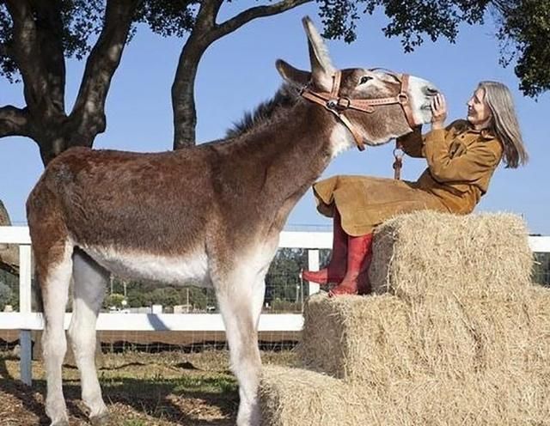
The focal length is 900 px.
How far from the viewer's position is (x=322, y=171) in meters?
5.61

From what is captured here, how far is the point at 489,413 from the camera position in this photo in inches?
197

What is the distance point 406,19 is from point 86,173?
715cm

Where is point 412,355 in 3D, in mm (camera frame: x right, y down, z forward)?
(759, 783, 4930)

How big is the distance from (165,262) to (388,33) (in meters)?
7.43

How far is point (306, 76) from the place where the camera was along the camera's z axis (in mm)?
5660

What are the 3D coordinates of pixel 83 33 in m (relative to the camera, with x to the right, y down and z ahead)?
(-2.90, -2.73, 13.59)

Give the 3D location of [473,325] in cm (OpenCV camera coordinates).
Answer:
(111, 63, 500)

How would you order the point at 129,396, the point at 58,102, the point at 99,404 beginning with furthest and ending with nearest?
1. the point at 58,102
2. the point at 129,396
3. the point at 99,404

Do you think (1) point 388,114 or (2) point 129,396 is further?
(2) point 129,396

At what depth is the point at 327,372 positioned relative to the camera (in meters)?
5.26

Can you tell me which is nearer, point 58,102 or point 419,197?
point 419,197

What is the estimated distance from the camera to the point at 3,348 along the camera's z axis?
41.0ft

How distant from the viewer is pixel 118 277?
619 centimetres

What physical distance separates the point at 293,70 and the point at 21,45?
6.52 m

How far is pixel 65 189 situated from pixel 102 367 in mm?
5354

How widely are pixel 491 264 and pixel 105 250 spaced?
2.46m

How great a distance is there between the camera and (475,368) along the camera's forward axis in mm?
5016

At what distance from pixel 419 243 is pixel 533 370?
1.00 m

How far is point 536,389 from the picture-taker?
509 centimetres

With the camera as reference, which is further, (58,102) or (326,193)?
(58,102)

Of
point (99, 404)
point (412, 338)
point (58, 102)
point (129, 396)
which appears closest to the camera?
point (412, 338)

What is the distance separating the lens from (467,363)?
498 centimetres
